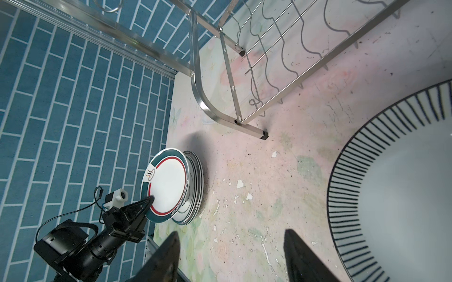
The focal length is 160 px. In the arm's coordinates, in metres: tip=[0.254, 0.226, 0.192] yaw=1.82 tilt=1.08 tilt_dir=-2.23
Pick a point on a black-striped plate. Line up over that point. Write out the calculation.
Black-striped plate: pixel (389, 199)
Going straight down, the gripper lands at: (333, 217)
Error right in the picture ≈ 0.061 m
Error up in the picture ≈ 0.022 m
Picture right, in the arm's axes = (cos(yaw), sin(yaw)) = (cos(1.82), sin(1.82)) = (-0.247, 0.969)
Picture up, in the arm's axes = (-sin(yaw), cos(yaw)) = (-0.969, -0.247)
Move = error right · picture right + error up · picture up = 0.061 · (-0.247, 0.969) + 0.022 · (-0.969, -0.247) = (-0.036, 0.054) m
Goal = tip + move = (0.254, 0.226) + (-0.036, 0.054) = (0.218, 0.280) m
Length of the move = √((-0.036)² + 0.054²) = 0.065 m
Lined up already (within 0.02 m)? 0.065 ≥ 0.02, so no
